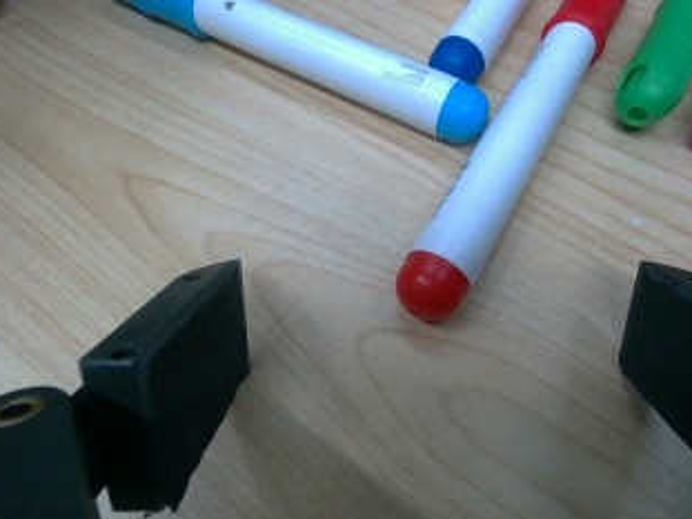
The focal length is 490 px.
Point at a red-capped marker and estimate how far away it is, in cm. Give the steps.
Position in the image: (495, 168)
Edges: (481, 135), (535, 168)
Span in the image = √((535 − 481)² + (168 − 135)²) = 63 px
True span ≈ 1.5 cm
Depth = focal length × true span / span in the image = 490 × 1.5 / 63 = 11.7 cm
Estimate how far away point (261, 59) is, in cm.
14.6
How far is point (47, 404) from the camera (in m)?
0.057
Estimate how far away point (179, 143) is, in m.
0.131
